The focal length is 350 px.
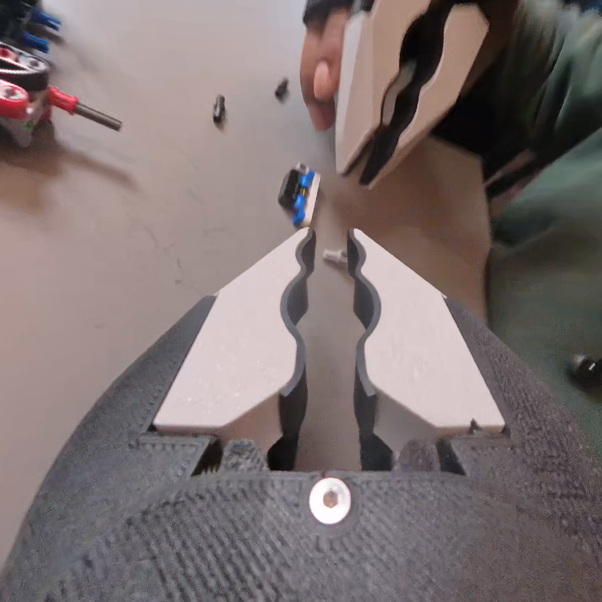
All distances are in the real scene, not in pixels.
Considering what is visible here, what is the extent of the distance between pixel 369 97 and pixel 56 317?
14.6 centimetres

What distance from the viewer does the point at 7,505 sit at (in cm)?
11.2

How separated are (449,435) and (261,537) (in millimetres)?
36

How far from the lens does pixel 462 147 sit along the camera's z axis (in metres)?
0.325

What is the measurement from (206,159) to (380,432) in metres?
0.156

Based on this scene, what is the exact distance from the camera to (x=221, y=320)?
0.299 ft

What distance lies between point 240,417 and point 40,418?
86 millimetres

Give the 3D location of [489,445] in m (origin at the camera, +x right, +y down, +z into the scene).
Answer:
(0.034, 0.025, 0.061)

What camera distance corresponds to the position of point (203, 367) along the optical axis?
7.9 cm

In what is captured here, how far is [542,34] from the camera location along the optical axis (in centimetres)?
25.2

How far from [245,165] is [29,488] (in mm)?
154

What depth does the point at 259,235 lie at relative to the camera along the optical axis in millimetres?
178

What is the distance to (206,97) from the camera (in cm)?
18.6

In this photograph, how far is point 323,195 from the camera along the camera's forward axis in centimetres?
20.9

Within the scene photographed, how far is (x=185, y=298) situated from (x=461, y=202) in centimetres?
25.8

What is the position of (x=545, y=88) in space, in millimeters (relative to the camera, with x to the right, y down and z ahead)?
(228, -199, 283)

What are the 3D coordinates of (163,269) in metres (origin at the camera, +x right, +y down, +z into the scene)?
(-0.057, -0.014, 0.150)

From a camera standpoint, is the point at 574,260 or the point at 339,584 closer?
the point at 339,584

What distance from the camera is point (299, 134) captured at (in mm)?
215
